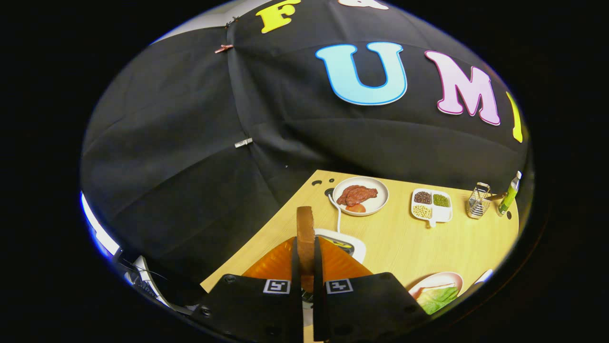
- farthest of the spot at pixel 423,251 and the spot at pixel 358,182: spot at pixel 358,182
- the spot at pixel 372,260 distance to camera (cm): 32.8
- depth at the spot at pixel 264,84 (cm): 63.5
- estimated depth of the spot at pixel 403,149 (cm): 54.5
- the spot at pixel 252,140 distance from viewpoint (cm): 81.2
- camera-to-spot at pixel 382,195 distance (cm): 53.2
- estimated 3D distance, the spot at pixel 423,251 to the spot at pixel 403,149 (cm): 44.6
